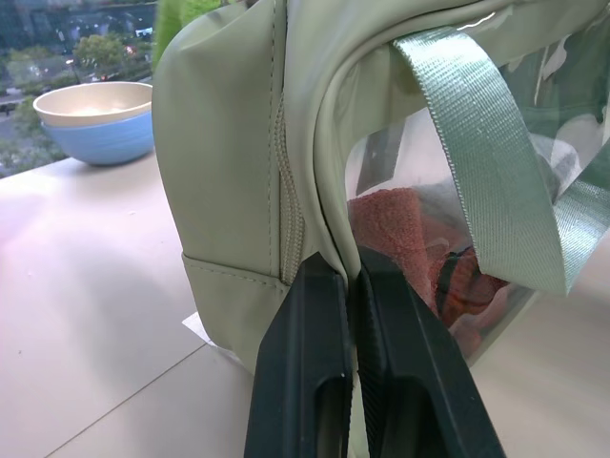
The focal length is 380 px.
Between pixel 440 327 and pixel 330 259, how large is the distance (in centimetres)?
2.6

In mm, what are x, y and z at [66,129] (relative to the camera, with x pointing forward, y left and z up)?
(421, 272, 114)

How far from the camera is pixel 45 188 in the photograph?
0.442m

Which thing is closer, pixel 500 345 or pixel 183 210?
pixel 183 210

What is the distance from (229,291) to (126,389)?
0.111m

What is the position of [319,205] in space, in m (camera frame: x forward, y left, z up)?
(0.079, -0.003, 0.005)

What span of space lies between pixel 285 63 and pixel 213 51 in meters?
0.031

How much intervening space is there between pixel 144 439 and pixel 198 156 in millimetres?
143

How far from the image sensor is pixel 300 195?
0.269 feet

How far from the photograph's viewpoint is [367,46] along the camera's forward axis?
8.1 cm

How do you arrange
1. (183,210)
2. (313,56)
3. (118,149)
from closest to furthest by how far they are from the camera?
(313,56) → (183,210) → (118,149)

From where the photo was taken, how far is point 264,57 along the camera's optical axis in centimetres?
9.6

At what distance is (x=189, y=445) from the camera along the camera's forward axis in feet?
0.571

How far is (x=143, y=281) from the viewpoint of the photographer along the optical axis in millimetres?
282

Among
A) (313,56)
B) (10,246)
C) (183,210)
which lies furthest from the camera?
(10,246)

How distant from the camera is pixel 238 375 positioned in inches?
8.05

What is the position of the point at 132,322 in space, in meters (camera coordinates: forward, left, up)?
(0.247, 0.114, -0.061)

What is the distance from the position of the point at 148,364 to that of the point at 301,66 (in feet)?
0.651

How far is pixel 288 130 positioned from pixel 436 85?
3.6 cm

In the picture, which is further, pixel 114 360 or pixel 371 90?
pixel 114 360

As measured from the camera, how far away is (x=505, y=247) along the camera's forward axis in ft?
0.325

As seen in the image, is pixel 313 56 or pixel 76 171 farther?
pixel 76 171

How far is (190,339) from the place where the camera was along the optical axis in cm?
22.9
